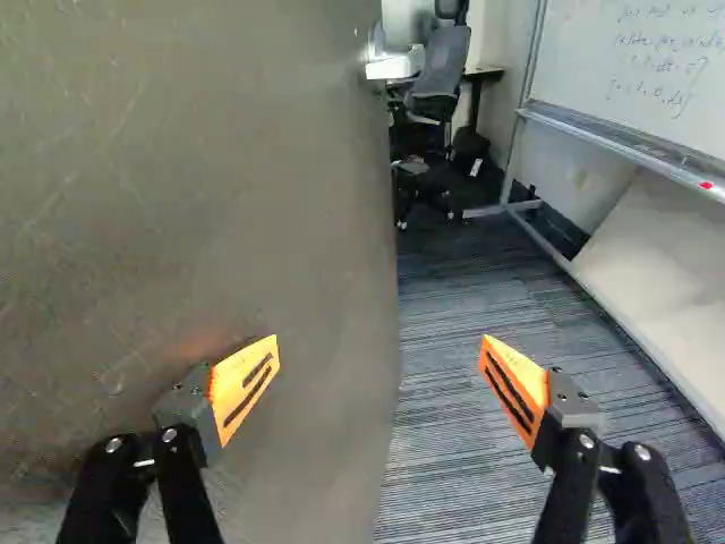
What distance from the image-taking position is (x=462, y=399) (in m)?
0.990

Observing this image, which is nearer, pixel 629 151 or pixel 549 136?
pixel 629 151

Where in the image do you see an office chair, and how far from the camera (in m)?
[442,68], 1.501 m

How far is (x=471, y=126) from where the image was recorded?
2.579 m

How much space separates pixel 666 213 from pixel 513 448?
0.999 metres

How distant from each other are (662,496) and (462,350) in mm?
1119

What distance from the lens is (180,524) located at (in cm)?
7.7

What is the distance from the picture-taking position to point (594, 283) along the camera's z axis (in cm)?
124.9

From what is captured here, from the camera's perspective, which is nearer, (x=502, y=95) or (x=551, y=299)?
(x=551, y=299)

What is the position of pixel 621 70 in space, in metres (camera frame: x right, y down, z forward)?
(0.843, -0.714, 0.872)

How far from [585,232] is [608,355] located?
2.476 feet

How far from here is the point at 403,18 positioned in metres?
2.019

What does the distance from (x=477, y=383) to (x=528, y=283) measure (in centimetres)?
65.7

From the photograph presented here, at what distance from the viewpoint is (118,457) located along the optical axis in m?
0.098

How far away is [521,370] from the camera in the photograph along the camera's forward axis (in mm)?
140

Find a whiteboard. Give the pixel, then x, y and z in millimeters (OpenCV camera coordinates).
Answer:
(647, 68), at (851, -659, 787)

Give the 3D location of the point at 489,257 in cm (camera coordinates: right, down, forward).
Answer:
(68.6, -14.2, 156.4)

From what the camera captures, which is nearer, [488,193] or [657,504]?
[657,504]

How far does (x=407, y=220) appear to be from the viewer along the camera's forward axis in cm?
195.0
